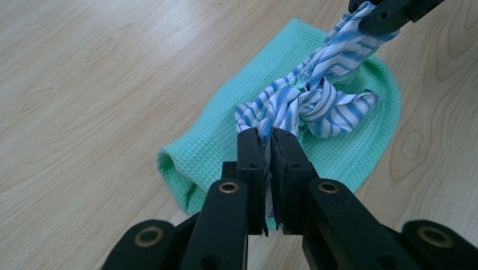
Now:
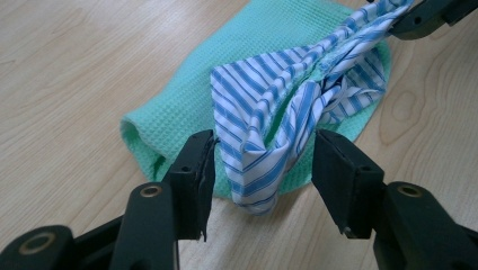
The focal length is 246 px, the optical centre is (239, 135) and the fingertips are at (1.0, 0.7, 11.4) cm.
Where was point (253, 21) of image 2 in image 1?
[274, 61]
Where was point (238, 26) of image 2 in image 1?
[259, 66]
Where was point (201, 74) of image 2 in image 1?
[227, 112]
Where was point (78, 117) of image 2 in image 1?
[113, 145]
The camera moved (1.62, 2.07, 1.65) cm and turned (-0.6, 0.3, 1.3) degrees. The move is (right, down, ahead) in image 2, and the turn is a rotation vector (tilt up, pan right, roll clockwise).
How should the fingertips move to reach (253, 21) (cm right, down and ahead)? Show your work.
Same point in image 1: (274, 61)
Lens distortion: small
Without the rotation = (274, 61) rotated by (0.6, -0.3, -1.3) degrees = (271, 57)
Disparity in y = 57 - 21 = 36 px
Pixels from centre = 57 - 135 = -78 px
Depth = (focal length · move down - pixels from centre · move ahead) / disparity = (246 · 2.07 - (-78) · 1.65) / 36 = (509.22 - (-128.7)) / 36 = 637.92 / 36 = 17.7 cm
Right of the camera = (x - centre x) · depth / focal length = (253 - 239) · 17.7 / 246 = 1.0 cm
Down from the camera = (y - centre y) · depth / focal length = (21 - 135) · 17.7 / 246 = -8.2 cm
From the fingertips = (right, down, depth) - fingertips = (1.0, -8.2, 17.7) - (1.0, 0.7, 11.4) = (0.0, -8.9, 6.3) cm
Between the fingers? no
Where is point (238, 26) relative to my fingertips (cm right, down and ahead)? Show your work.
Same point in image 1: (259, 66)
Lens distortion: small
Without the rotation = (259, 66) rotated by (0.6, -0.3, -1.3) degrees = (256, 63)
Disparity in y = 63 - 26 = 37 px
Pixels from centre = 63 - 135 = -72 px
Depth = (focal length · move down - pixels from centre · move ahead) / disparity = (246 · 2.07 - (-72) · 1.65) / 37 = (509.22 - (-118.8)) / 37 = 628.02 / 37 = 17.0 cm
Right of the camera = (x - centre x) · depth / focal length = (238 - 239) · 17.0 / 246 = -0.1 cm
Down from the camera = (y - centre y) · depth / focal length = (26 - 135) · 17.0 / 246 = -7.5 cm
From the fingertips = (right, down, depth) - fingertips = (-0.1, -7.5, 17.0) - (1.0, 0.7, 11.4) = (-1.1, -8.2, 5.6) cm
Between the fingers? no
